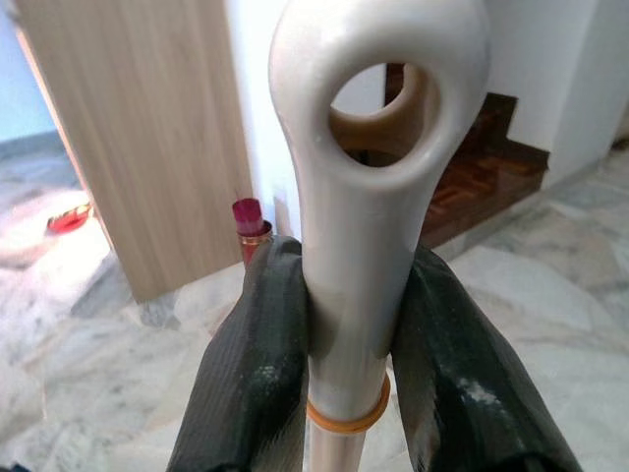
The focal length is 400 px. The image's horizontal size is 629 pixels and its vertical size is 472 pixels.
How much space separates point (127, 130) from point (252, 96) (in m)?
0.310

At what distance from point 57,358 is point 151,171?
0.535m

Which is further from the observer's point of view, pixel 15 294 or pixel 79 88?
pixel 15 294

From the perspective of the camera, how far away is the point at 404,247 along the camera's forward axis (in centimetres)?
6.7

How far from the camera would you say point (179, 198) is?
3.615 ft

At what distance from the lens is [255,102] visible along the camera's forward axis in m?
1.011

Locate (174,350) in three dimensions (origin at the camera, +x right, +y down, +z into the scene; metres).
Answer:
(-0.372, 0.298, 1.022)

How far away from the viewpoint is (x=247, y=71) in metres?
0.987

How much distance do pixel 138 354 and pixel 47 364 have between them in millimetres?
226

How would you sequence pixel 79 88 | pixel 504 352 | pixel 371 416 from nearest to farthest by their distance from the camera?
pixel 504 352, pixel 371 416, pixel 79 88

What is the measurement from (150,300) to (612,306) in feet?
4.253

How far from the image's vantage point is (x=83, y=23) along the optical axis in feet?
2.735

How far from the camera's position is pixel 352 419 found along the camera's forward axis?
10.3cm

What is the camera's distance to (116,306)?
3.847 ft

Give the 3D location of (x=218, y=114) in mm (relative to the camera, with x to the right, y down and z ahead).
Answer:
(-269, -317, 1065)

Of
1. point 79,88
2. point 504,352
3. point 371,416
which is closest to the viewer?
point 504,352

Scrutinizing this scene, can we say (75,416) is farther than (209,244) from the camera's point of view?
No

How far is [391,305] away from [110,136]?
3.374 feet

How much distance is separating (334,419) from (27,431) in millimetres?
1067

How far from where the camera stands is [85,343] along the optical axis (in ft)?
3.469

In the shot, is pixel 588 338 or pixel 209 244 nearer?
pixel 588 338

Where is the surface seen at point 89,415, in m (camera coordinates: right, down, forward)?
(-0.511, 0.403, 0.887)

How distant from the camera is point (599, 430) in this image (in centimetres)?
80.7
